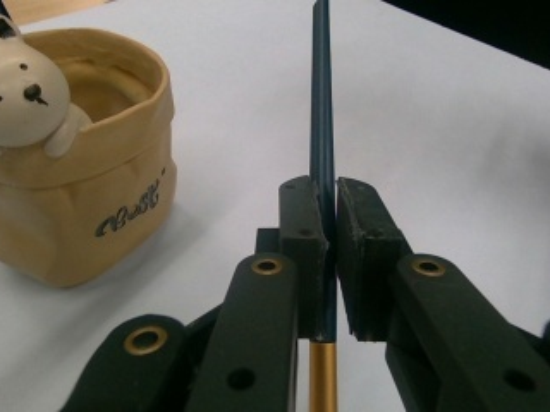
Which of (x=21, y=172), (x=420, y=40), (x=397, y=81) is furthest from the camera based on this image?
(x=420, y=40)

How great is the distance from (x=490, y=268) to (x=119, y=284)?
20.1cm

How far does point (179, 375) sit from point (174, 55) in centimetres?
29.4

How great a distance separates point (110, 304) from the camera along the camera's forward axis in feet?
0.533

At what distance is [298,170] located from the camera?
9.45 inches

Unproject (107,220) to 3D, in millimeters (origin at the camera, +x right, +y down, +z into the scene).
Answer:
(-65, 6, 146)

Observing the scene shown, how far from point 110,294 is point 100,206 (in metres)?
0.047

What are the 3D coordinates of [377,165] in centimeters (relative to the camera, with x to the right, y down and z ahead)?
(7.1, -2.8, 25.8)

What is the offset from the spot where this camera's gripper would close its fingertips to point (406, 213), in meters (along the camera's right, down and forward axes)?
(0.069, 0.003, 0.120)

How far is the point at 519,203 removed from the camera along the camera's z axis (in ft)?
0.847

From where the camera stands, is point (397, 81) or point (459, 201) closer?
point (459, 201)

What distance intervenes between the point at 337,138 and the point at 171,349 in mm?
233

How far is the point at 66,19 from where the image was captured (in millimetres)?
311

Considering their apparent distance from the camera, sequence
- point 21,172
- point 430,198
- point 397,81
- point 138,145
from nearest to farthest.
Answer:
point 21,172 < point 138,145 < point 430,198 < point 397,81

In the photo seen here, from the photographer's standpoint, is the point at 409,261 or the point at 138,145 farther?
the point at 138,145

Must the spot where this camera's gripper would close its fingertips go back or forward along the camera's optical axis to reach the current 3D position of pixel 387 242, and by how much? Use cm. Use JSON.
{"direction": "back", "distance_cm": 3.4}

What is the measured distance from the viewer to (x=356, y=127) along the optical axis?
282 millimetres

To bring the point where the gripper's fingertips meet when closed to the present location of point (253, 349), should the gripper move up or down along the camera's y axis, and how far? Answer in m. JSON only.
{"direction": "down", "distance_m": 0.019}

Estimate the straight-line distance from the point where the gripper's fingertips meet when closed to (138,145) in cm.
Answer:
7.3

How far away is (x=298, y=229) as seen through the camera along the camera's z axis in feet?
0.264

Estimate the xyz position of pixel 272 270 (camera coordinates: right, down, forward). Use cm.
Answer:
(0.0, 1.2, 7.2)

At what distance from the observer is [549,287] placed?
212mm

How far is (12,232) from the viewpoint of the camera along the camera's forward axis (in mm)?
138

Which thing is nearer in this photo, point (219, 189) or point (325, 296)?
point (325, 296)

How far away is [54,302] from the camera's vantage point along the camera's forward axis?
0.520 ft

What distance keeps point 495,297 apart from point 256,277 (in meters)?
0.185
